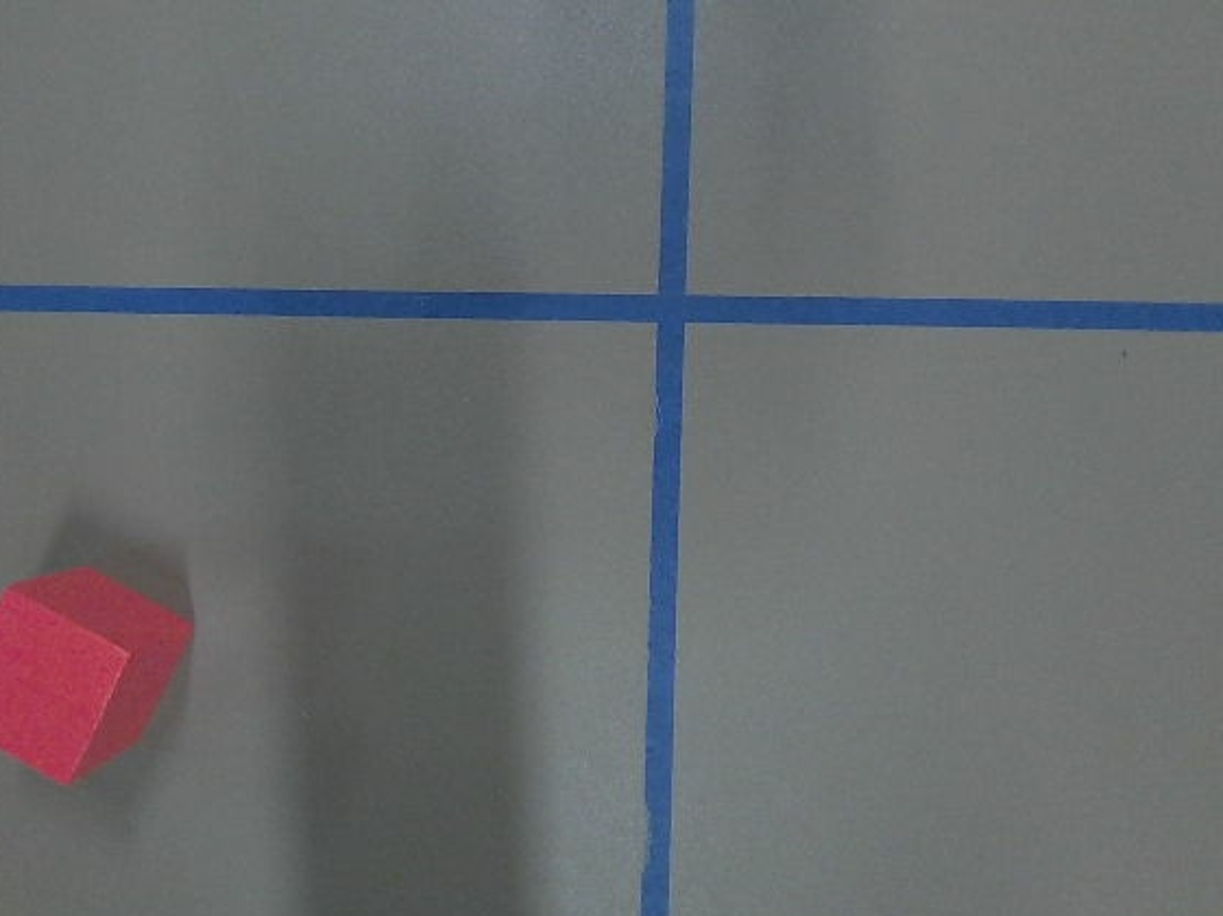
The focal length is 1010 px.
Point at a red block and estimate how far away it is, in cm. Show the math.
Position in the image: (75, 659)
Endpoints: (20, 757), (117, 582)
Size in pixels = sqrt((117 - 20)^2 + (757 - 582)^2) = 200 px
Physical size: about 6.8 cm
Depth = focal length * physical size / size in pixels = 1010 * 6.8 / 200 = 34.3 cm
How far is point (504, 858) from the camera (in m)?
0.38
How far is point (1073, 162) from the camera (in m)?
0.36
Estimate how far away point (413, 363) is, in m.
0.38
